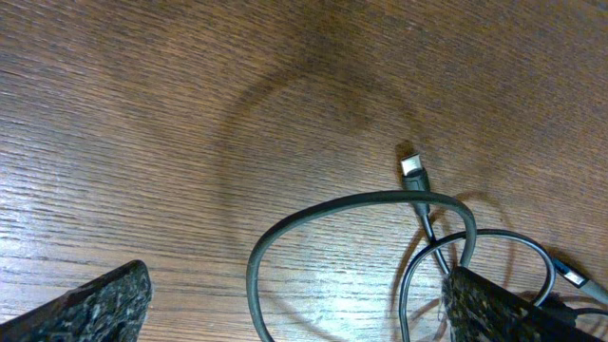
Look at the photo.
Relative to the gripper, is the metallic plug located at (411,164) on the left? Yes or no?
no

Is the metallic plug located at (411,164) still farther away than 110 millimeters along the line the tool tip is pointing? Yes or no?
no

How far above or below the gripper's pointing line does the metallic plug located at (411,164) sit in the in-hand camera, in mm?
17 up

